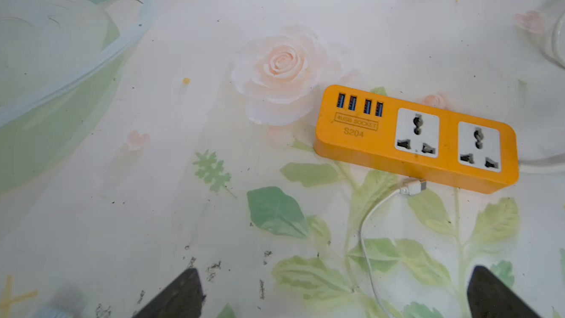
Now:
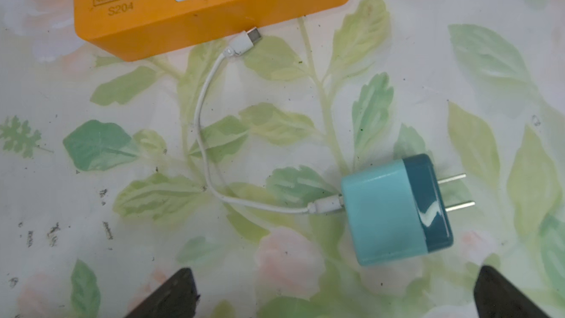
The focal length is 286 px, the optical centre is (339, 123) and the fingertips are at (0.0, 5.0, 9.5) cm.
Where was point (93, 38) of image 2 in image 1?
[326, 142]
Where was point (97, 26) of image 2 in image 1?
[332, 136]
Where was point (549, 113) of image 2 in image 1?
out of view
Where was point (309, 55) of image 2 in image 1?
[457, 220]
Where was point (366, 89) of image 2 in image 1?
[494, 268]
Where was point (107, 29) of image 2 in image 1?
[339, 141]
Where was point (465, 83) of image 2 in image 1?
out of view
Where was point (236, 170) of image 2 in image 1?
[381, 287]
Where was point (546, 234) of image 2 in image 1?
out of view
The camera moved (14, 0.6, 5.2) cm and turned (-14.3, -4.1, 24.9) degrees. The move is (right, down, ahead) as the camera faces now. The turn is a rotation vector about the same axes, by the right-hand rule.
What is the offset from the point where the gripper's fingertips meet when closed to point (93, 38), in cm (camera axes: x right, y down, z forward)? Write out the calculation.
Match in image 1: (326, 142)
Lens distortion: small
Corrected for the turn = (326, 142) rotated by (14.3, 4.1, -24.9) degrees = (340, 72)
Disparity in x = 340 - 93 = 247 px
Pixels from centre = 340 - 339 = 1 px
Depth = (focal length * move right - pixels from centre * move ahead) / disparity = (286 * 14 - 1 * 5.2) / 247 = (4004 - 5.2) / 247 = 3998.8 / 247 = 16.2 cm
Right of the camera: about -13.9 cm
Down from the camera: about -4.5 cm
From the fingertips = (right, down, depth) - fingertips = (-13.9, -4.5, 16.2) - (0.0, 5.0, 9.5) = (-13.9, -9.5, 6.7) cm
Between the fingers? no
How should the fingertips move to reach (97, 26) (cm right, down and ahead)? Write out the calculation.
Match in image 1: (332, 136)
Lens distortion: small
Corrected for the turn = (332, 136) rotated by (14.3, 4.1, -24.9) degrees = (343, 63)
Disparity in x = 343 - 97 = 246 px
Pixels from centre = 343 - 339 = 4 px
Depth = (focal length * move right - pixels from centre * move ahead) / disparity = (286 * 14 - 4 * 5.2) / 246 = (4004 - 20.8) / 246 = 3983.2 / 246 = 16.2 cm
Right of the camera: about -13.7 cm
Down from the camera: about -5.2 cm
From the fingertips = (right, down, depth) - fingertips = (-13.7, -5.2, 16.2) - (0.0, 5.0, 9.5) = (-13.7, -10.2, 6.7) cm
Between the fingers? no
